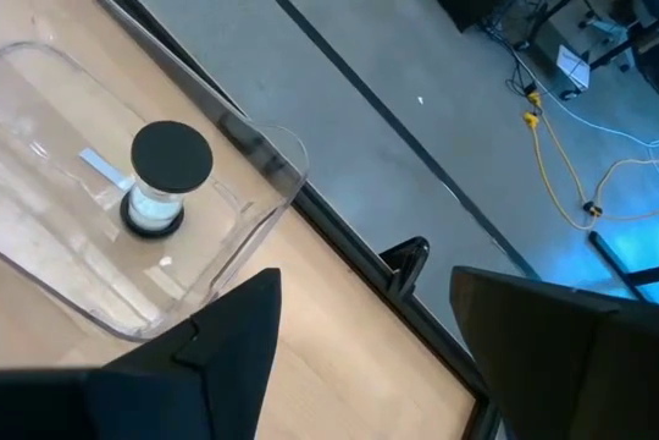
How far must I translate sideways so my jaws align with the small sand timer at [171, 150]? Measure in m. It's 0.109m to the left.
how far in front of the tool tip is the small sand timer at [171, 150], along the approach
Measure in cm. Approx. 14.1cm.
